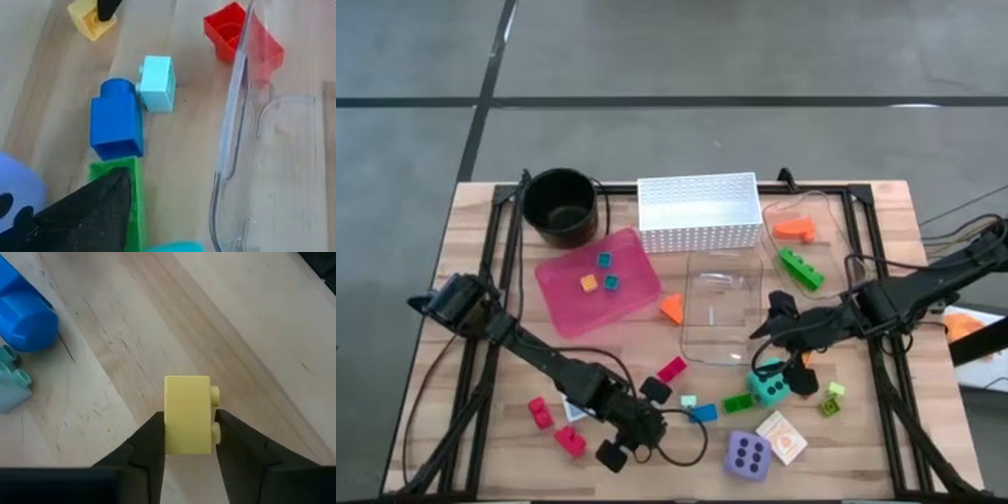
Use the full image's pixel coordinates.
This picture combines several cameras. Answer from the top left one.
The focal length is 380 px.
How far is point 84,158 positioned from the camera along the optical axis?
29.7cm

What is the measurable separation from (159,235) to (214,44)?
0.15 m

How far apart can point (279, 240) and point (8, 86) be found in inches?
10.10

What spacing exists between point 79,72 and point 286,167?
0.631 feet

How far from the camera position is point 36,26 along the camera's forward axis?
14.66 inches

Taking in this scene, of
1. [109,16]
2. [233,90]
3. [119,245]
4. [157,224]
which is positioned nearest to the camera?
[119,245]

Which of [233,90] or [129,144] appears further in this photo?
[129,144]

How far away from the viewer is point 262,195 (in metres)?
0.26

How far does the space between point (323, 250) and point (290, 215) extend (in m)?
0.03

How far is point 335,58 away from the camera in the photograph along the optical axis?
275 mm

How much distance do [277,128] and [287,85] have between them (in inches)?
1.61

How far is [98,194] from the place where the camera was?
8.8 centimetres

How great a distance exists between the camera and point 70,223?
0.241 ft

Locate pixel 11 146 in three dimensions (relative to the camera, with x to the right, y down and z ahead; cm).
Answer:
(-12.2, 1.6, 31.2)

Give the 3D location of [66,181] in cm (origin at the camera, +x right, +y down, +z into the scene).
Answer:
(-7.4, 4.1, 29.0)

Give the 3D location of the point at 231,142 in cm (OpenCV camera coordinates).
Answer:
(3.1, 0.8, 17.7)

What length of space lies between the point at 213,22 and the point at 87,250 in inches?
9.92

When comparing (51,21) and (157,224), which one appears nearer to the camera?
(157,224)

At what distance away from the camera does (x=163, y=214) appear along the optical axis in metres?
0.27

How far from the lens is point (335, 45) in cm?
26.0

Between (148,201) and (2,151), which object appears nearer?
(148,201)

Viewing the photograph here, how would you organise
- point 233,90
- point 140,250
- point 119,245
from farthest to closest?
1. point 140,250
2. point 233,90
3. point 119,245

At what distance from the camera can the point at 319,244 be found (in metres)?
0.24
